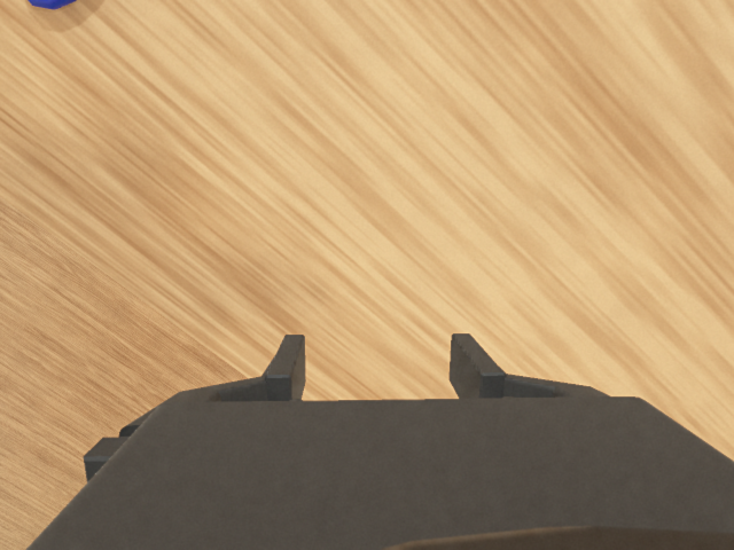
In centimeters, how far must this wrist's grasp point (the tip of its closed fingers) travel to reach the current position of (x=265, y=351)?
12.4

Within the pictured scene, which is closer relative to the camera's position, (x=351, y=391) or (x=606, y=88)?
(x=606, y=88)

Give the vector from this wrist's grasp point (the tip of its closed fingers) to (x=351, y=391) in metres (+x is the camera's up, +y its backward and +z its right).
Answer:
(-0.043, -0.109, -0.012)

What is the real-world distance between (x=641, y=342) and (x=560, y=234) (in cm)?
7.1

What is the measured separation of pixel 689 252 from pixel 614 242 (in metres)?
0.031

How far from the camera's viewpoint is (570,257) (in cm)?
17.3

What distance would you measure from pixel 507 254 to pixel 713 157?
3.27 inches

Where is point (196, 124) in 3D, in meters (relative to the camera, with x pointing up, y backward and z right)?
(0.067, -0.172, -0.076)

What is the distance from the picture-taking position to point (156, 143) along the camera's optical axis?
17.9 cm

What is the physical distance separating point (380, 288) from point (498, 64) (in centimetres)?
10.8

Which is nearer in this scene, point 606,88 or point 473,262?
point 606,88

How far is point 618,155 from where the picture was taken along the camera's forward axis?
153mm

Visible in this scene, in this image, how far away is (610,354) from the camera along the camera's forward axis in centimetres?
19.1

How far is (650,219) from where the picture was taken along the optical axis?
161 millimetres

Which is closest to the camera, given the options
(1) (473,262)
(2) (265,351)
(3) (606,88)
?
(3) (606,88)

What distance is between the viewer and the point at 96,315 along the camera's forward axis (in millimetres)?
1169

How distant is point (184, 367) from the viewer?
1207mm

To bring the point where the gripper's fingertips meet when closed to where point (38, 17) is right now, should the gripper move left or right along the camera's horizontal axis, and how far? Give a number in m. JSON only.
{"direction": "left", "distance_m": 0.142}

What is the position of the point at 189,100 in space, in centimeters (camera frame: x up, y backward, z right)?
(7.6, -16.8, -7.7)

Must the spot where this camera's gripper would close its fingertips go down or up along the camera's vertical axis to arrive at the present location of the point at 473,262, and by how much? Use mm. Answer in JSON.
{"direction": "up", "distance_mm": 31}

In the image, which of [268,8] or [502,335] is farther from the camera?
[502,335]

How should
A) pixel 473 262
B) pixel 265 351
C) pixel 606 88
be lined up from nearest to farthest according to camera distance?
pixel 606 88
pixel 473 262
pixel 265 351

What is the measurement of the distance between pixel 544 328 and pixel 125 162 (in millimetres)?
219

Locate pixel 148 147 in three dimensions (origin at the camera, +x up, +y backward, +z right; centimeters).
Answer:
(6.0, -18.0, -10.2)

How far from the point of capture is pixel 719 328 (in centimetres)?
17.7

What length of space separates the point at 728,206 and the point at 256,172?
0.199 metres

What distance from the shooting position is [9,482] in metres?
1.653
